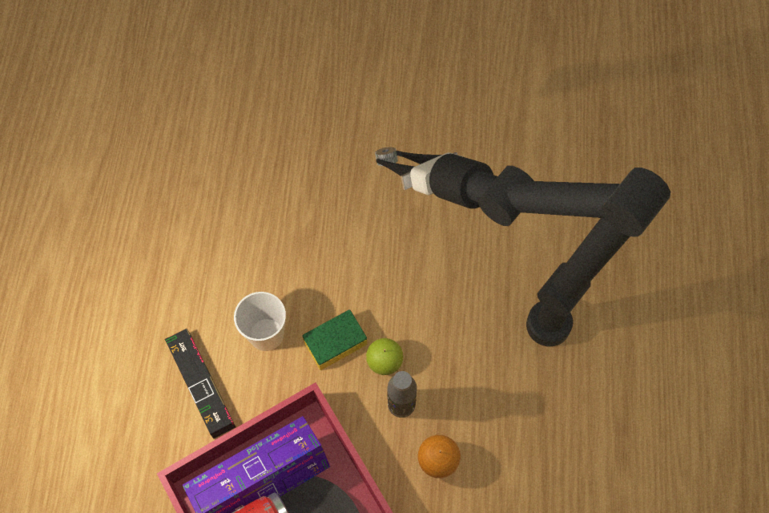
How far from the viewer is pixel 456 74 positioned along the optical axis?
6.712 feet

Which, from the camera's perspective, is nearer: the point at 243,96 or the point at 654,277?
the point at 654,277

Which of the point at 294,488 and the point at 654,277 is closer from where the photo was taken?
the point at 294,488

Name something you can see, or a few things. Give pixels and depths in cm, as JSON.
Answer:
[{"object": "box", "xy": [259, 470], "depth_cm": 164.2}]

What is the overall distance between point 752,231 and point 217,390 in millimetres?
1033

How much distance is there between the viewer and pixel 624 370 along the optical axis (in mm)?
1803

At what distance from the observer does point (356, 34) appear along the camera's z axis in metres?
2.086

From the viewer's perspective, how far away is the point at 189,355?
5.841ft

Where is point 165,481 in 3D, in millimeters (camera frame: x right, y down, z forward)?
(-359, 368, 1658)

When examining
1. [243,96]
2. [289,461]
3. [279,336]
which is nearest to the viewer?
[289,461]

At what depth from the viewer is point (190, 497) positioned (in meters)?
1.632

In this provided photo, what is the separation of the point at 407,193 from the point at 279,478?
1.976 feet

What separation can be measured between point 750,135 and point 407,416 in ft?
2.885

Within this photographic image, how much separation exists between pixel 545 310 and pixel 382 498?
16.50 inches

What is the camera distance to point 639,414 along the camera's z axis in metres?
1.772

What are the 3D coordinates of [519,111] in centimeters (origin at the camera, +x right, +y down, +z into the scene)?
(26.8, -28.9, 201.2)

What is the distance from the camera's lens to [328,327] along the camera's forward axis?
1.798m

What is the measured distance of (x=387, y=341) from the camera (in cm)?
176.9
